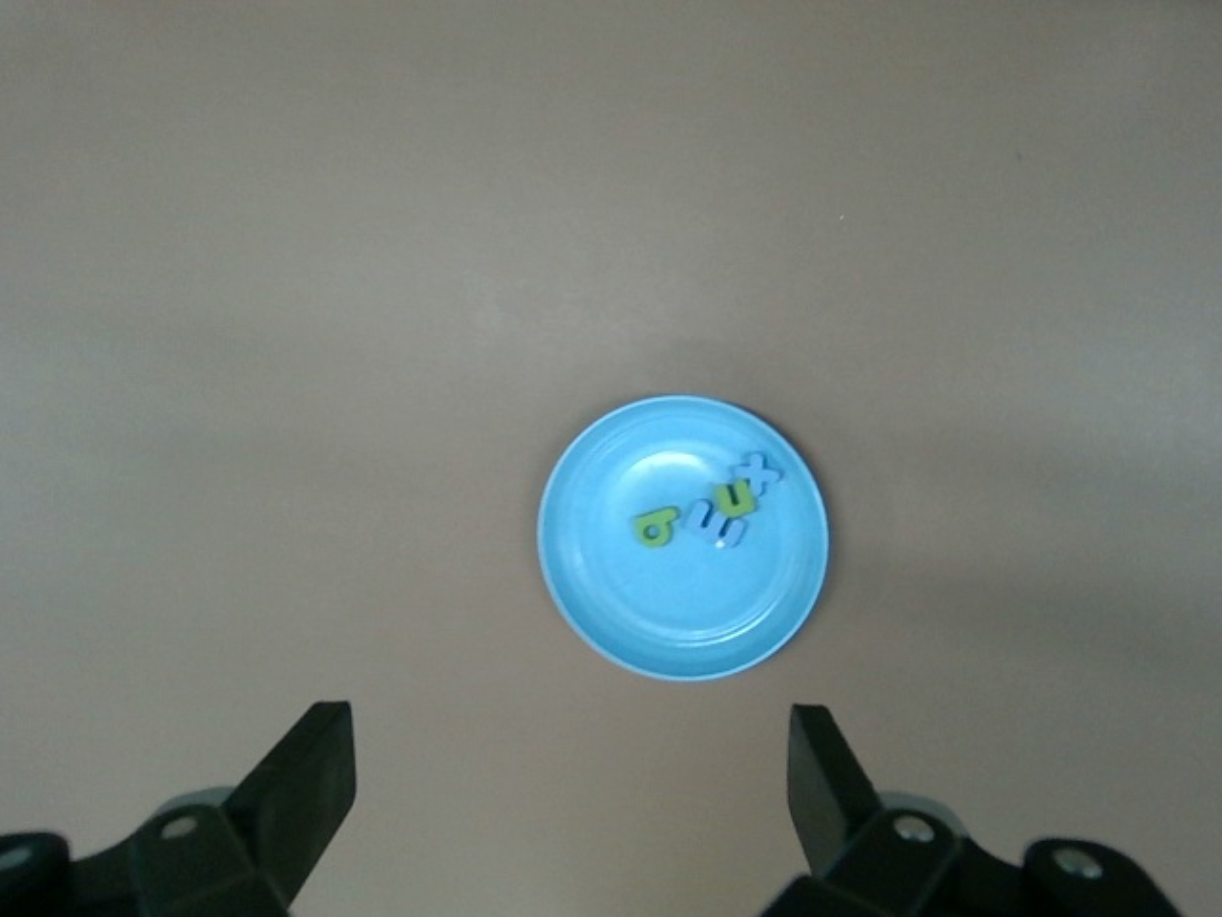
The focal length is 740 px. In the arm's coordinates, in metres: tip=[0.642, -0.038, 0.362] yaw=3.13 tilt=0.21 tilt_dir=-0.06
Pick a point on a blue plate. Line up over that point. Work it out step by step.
Blue plate: at (680, 514)
Where the gripper would land: (709, 514)
Error right in the picture: about -0.020 m
Error up in the picture: about -0.001 m
Picture right, in the arm's axes = (cos(yaw), sin(yaw)) = (cos(3.13), sin(3.13)) = (-1.000, 0.012)
Picture up, in the arm's axes = (-sin(yaw), cos(yaw)) = (-0.012, -1.000)
Move = error right * picture right + error up * picture up = -0.020 * (-1.000, 0.012) + (-0.001) * (-0.012, -1.000) = (0.020, 0.001) m
Goal = tip + move = (0.642, -0.038) + (0.020, 0.001) = (0.662, -0.037) m
Length of the move = sqrt(0.020^2 + 0.001^2) = 0.02002 m
Lined up to begin with (within 0.02 m)? 0.02002 >= 0.02, so no
